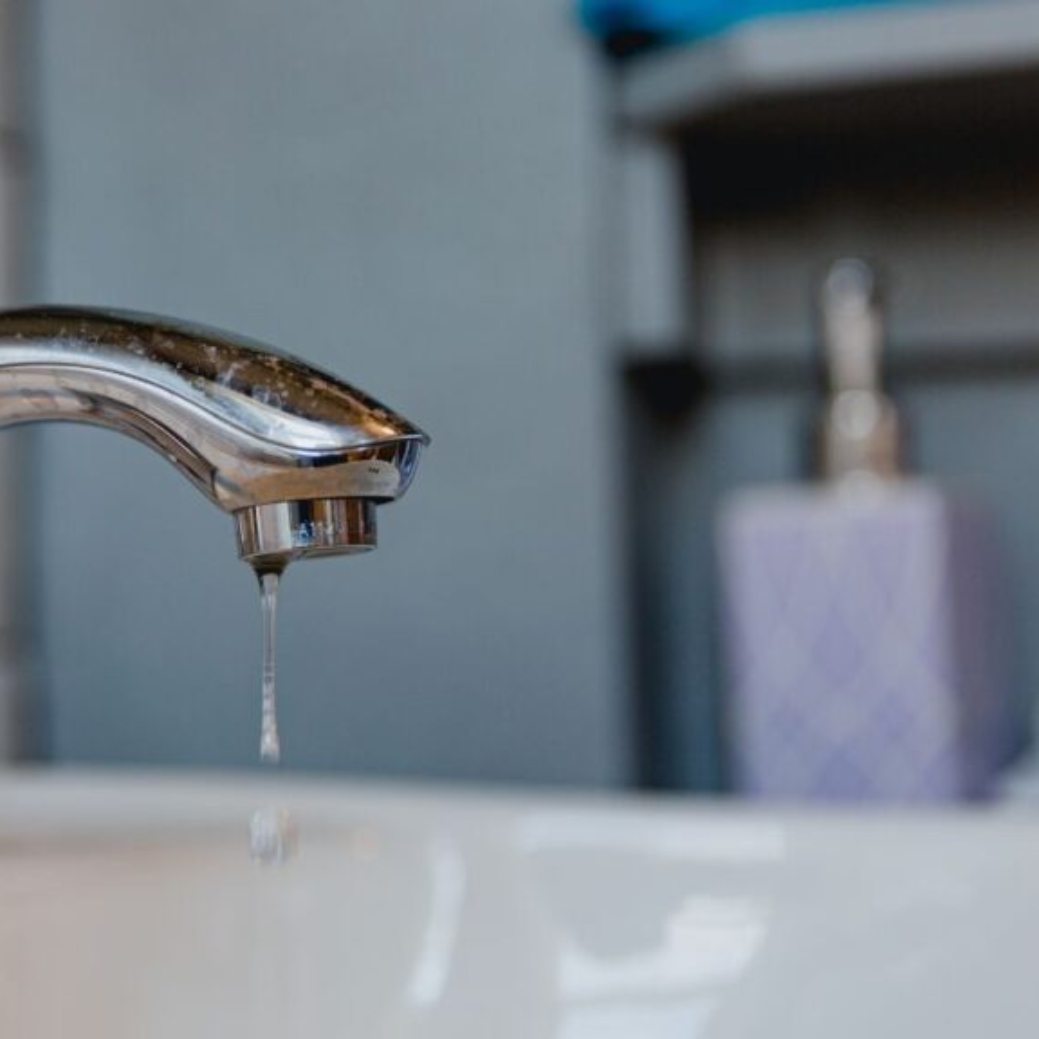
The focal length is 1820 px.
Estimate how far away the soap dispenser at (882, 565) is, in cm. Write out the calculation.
Edge pixels: (838, 260), (879, 801)
Real span ≈ 19.1 cm
Span in the image = √((879 - 838)² + (801 - 260)²) = 543 px
Distance from the camera = focal length · real span / span in the image = 1820 · 19.1 / 543 = 64.0 cm
